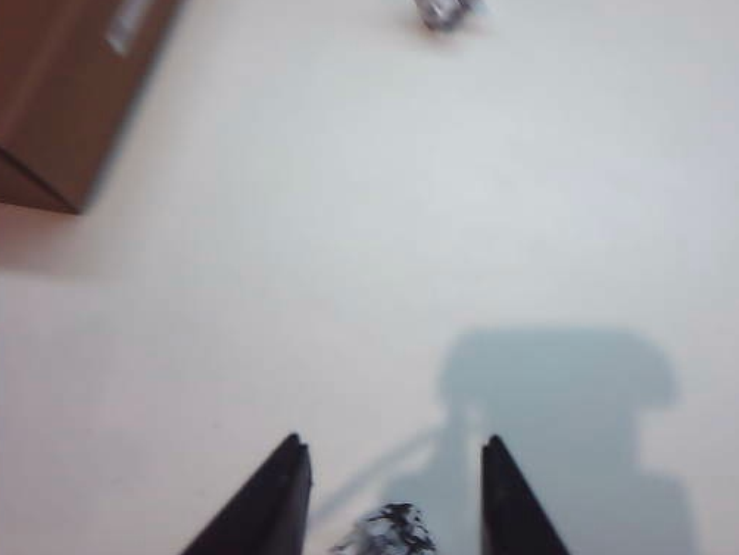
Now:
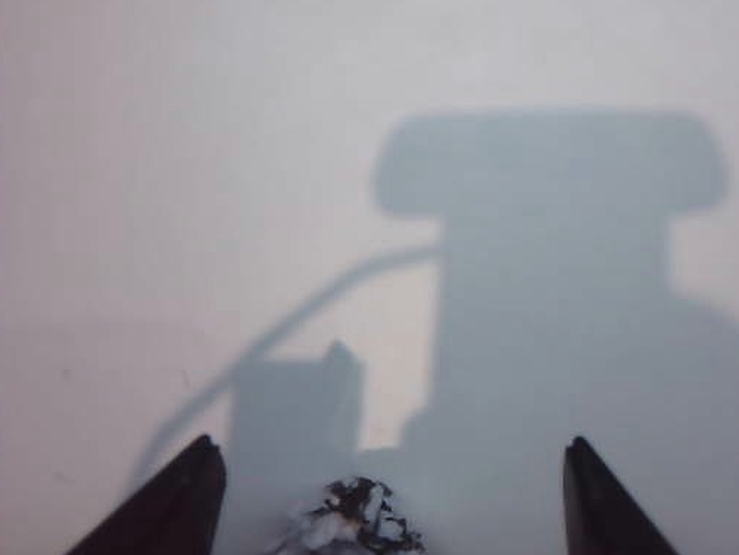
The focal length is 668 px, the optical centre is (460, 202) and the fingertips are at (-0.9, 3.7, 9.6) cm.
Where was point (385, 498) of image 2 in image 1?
[417, 514]
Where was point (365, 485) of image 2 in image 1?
[407, 505]
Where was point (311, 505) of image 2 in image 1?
[373, 515]
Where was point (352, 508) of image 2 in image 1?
[398, 515]
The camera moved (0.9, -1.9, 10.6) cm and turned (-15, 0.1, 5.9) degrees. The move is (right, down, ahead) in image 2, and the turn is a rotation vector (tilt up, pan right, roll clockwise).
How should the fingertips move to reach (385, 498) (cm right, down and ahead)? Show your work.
Match in image 1: (417, 514)
Lens distortion: small
Without the rotation = (417, 514) rotated by (15, -0.1, -5.9) degrees = (440, 323)
Shift in y = 323 - 498 = -175 px
Pixels from centre = 323 - 202 = 121 px
Depth = (focal length × move down - pixels from centre × move ahead) / shift = (668 × (-1.9) - 121 × 10.6) / (-175) = (-1269.2 - 1282.6) / (-175) = -2551.8 / (-175) = 14.6 cm
Right of the camera = (x - centre x) × depth / focal length = (385 - 460) × 14.6 / 668 = -1.6 cm
Down from the camera = (y - centre y) × depth / focal length = (498 - 202) × 14.6 / 668 = 6.5 cm
From the fingertips = (right, down, depth) - fingertips = (-1.6, 6.5, 14.6) - (-0.9, 3.7, 9.6) = (-0.7, 2.8, 5.0) cm
Between the fingers? no
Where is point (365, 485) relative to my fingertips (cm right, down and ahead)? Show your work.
Match in image 1: (407, 505)
Lens distortion: small
Without the rotation = (407, 505) rotated by (15, -0.1, -5.9) degrees = (430, 316)
Shift in y = 316 - 485 = -169 px
Pixels from centre = 316 - 202 = 114 px
Depth = (focal length × move down - pixels from centre × move ahead) / shift = (668 × (-1.9) - 114 × 10.6) / (-169) = (-1269.2 - 1208.4) / (-169) = -2477.6 / (-169) = 14.7 cm
Right of the camera = (x - centre x) × depth / focal length = (365 - 460) × 14.7 / 668 = -2.1 cm
Down from the camera = (y - centre y) × depth / focal length = (485 - 202) × 14.7 / 668 = 6.2 cm
From the fingertips = (right, down, depth) - fingertips = (-2.1, 6.2, 14.7) - (-0.9, 3.7, 9.6) = (-1.2, 2.5, 5.1) cm
Between the fingers? no
